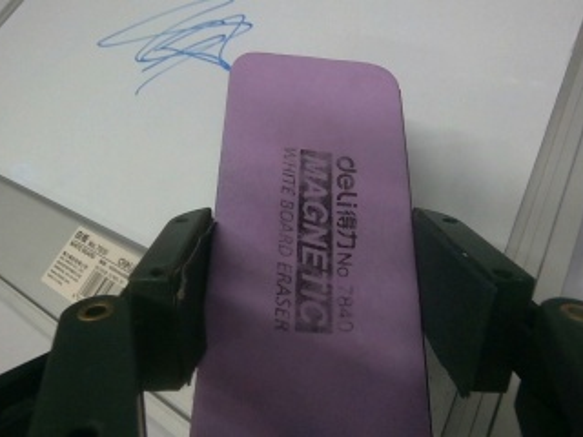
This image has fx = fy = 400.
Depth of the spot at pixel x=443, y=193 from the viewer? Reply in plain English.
The camera's distance to the spot at pixel x=443, y=193 comes out to 0.150 m.
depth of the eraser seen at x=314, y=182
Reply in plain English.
The eraser seen at x=314, y=182 is at a depth of 0.098 m.
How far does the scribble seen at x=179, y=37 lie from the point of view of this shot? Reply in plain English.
Along the camera's viewing axis, the scribble seen at x=179, y=37 is 0.244 m out.
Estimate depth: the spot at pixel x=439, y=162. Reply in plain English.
In camera coordinates, the spot at pixel x=439, y=162 has a depth of 0.155 m.
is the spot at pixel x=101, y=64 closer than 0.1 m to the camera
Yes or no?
No.
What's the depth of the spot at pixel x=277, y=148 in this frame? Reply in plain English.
The camera sees the spot at pixel x=277, y=148 at a depth of 0.102 m.
